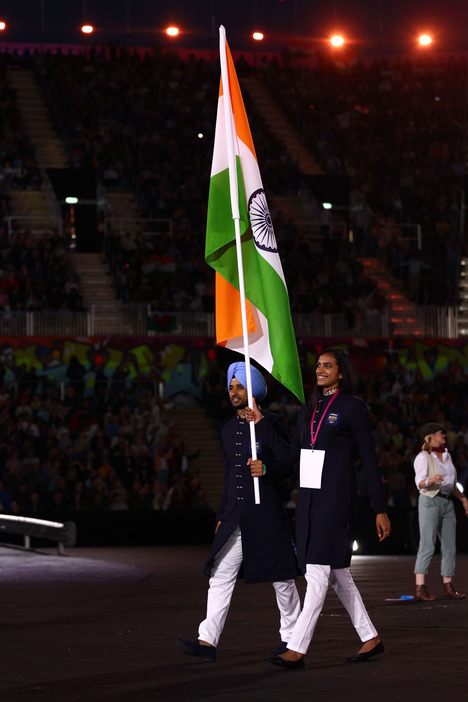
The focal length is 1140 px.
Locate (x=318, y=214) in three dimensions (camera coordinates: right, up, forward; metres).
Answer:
(2.35, 3.79, 31.59)

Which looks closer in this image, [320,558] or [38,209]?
[320,558]

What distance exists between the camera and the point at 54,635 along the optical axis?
874 centimetres

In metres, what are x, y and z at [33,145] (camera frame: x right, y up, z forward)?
(-5.88, 6.03, 33.44)

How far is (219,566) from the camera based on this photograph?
24.4ft

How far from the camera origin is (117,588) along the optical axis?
501 inches

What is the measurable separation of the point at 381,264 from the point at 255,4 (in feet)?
47.7

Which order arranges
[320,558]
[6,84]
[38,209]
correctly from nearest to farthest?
1. [320,558]
2. [38,209]
3. [6,84]

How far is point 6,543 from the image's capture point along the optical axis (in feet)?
62.2

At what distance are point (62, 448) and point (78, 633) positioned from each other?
13035 mm

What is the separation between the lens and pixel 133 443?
882 inches

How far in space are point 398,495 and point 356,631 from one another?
538 inches

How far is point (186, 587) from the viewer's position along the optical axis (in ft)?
42.5

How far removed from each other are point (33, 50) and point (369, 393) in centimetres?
2023

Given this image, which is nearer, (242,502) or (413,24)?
(242,502)

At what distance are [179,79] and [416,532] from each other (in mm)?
21341

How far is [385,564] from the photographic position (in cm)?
1642

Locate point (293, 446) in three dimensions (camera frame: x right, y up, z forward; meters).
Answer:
(0.39, -0.62, 7.38)

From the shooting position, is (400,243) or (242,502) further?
(400,243)

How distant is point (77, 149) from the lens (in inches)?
1256

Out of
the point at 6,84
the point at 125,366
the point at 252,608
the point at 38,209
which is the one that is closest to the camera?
the point at 252,608

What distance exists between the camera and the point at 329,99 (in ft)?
123

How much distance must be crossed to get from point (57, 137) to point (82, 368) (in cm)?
1200
